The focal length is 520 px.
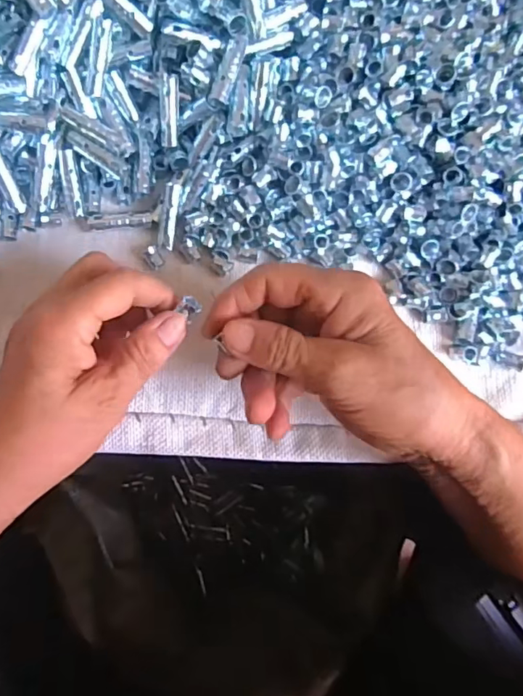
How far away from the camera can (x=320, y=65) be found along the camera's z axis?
0.971 feet

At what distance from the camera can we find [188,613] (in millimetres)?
612

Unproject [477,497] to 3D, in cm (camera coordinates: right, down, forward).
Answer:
(9.8, 6.9, 27.1)

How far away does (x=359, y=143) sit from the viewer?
0.304 meters

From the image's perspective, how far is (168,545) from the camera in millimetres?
626

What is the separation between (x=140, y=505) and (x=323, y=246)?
432 millimetres

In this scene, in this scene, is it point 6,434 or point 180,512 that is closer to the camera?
point 6,434

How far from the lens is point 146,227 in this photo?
30.3 cm

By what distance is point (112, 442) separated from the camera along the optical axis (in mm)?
287

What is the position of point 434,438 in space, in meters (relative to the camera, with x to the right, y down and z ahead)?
(0.072, 0.038, 0.246)

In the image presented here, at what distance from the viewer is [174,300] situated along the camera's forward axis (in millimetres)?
252

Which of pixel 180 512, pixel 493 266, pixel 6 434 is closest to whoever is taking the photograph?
pixel 6 434

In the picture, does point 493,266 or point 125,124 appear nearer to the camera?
point 125,124

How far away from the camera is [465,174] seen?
1.035 ft

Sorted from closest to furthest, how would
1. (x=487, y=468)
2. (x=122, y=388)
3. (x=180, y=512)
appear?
1. (x=122, y=388)
2. (x=487, y=468)
3. (x=180, y=512)

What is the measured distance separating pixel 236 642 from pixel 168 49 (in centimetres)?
61.2

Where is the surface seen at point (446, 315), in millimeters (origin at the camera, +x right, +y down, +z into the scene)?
(111, -22, 345)

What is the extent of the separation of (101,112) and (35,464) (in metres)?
0.198

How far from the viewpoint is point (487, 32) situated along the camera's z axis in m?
0.352

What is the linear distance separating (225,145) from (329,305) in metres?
0.126

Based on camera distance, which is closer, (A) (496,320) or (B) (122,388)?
(B) (122,388)

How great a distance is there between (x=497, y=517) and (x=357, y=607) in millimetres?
238

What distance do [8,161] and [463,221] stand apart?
26.8cm
